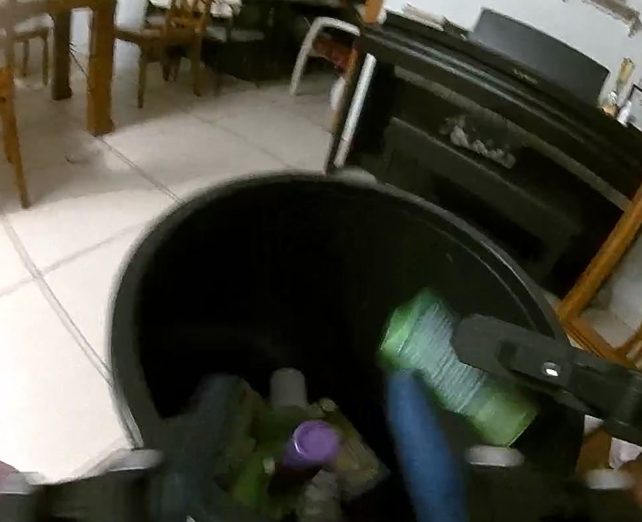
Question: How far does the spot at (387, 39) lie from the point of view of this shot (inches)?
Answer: 58 in.

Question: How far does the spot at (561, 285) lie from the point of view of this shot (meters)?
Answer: 1.34 m.

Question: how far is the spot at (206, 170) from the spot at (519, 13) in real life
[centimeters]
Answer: 163 cm.

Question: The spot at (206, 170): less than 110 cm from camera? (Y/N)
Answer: N.

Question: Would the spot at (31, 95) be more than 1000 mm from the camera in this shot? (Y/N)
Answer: Y.

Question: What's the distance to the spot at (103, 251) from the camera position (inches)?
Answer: 46 in.

